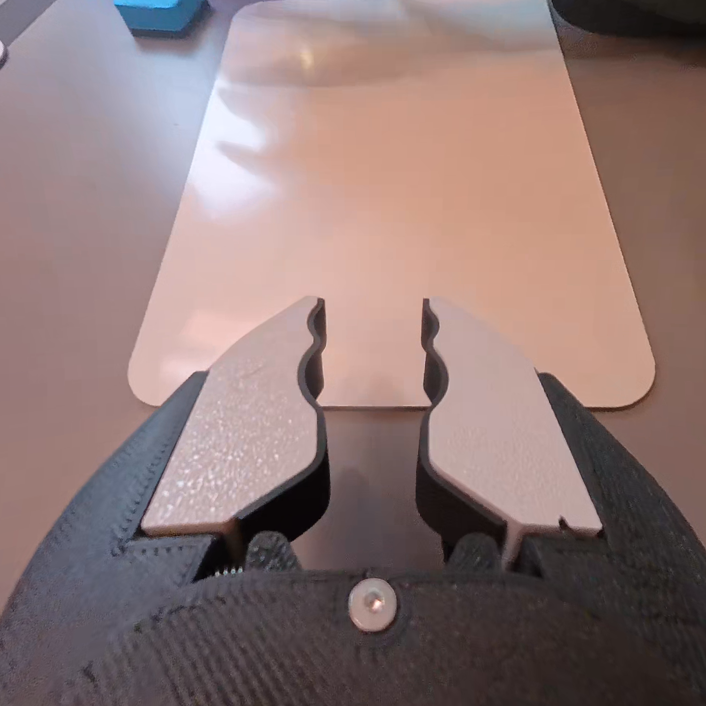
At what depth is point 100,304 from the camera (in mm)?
210

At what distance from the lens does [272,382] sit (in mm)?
92

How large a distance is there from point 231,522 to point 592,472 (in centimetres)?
6.1

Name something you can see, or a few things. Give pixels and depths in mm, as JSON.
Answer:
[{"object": "grey table", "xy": [25, 238], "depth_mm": 234}]

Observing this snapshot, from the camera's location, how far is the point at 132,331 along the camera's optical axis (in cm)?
20.2

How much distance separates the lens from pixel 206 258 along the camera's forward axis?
0.697ft

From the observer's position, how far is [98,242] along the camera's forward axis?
8.93 inches

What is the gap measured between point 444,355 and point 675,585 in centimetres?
5.8

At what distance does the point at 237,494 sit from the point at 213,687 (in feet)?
0.087

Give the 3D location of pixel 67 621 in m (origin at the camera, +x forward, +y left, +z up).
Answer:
(0.056, 0.036, -0.034)

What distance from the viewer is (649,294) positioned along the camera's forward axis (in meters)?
0.175

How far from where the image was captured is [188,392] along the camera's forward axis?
0.090 metres

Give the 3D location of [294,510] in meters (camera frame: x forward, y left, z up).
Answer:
(0.073, 0.010, -0.027)

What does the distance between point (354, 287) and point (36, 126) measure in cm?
25.5

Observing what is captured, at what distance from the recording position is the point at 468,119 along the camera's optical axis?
0.756 ft
